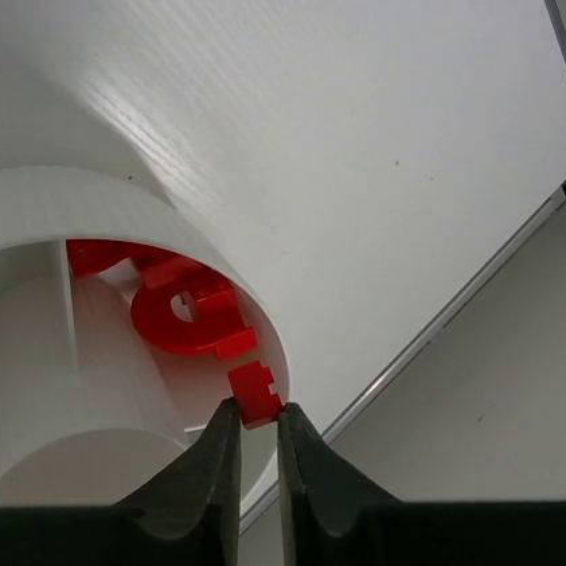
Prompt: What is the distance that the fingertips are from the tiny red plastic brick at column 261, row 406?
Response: around 0.9 centimetres

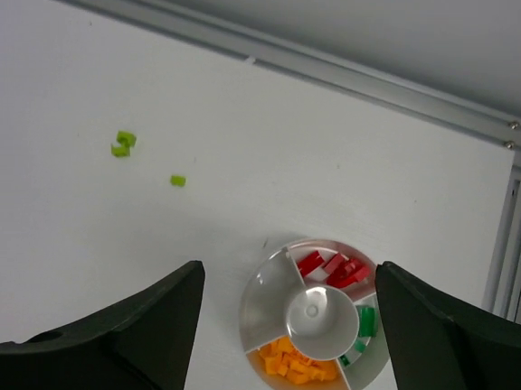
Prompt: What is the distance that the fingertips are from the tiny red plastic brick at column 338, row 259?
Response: around 23.1 centimetres

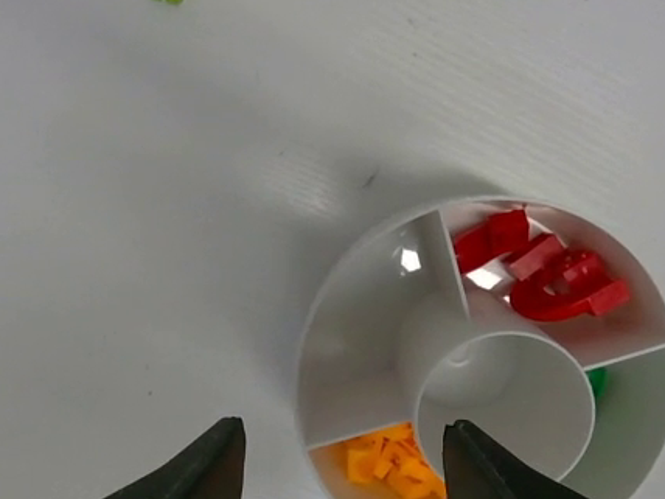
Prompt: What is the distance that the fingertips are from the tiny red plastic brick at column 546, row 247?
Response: around 15.9 centimetres

